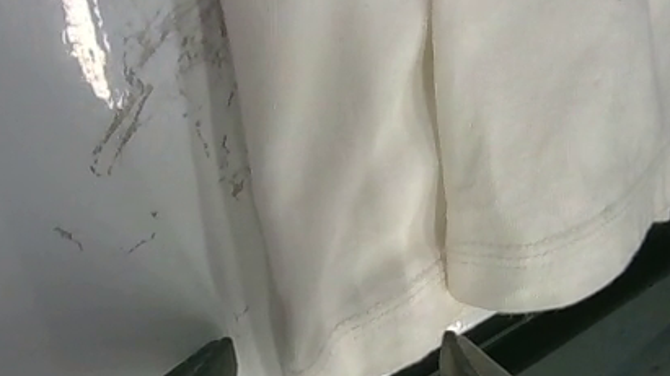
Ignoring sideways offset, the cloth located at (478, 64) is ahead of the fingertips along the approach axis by 4.4 centimeters.
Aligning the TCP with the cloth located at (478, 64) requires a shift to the right.
